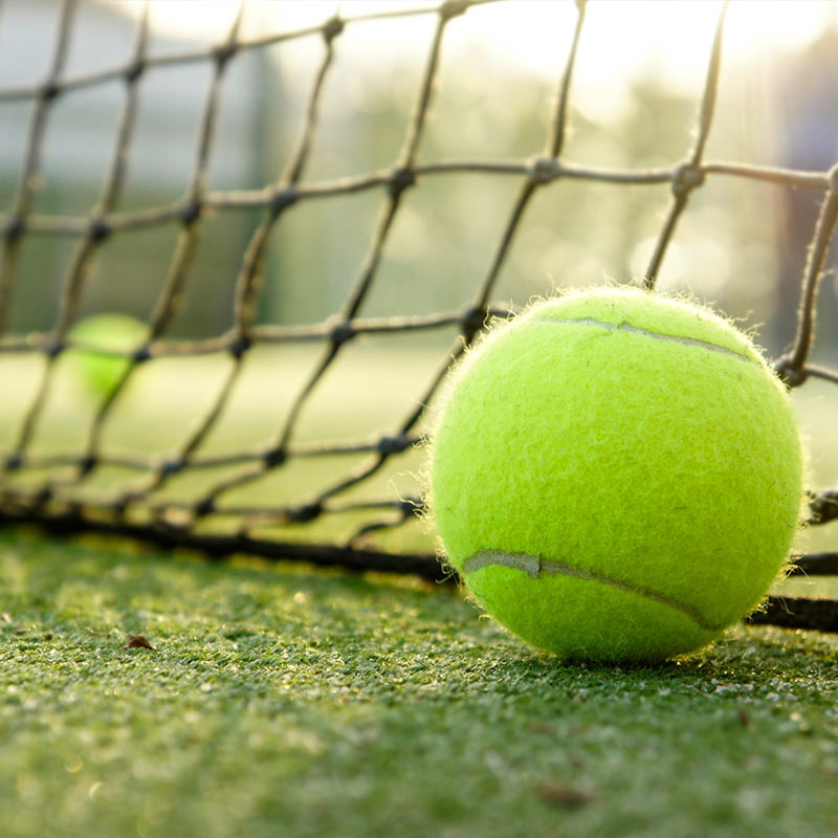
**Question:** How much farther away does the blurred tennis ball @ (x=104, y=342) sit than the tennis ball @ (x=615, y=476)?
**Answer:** 33.0 inches

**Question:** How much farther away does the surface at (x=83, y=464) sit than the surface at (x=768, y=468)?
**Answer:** 8.6 inches

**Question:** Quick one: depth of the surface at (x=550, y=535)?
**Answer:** 11.9 inches

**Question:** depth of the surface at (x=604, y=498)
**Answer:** 11.7 inches

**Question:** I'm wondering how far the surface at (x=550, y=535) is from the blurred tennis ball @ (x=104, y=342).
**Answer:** 34.4 inches

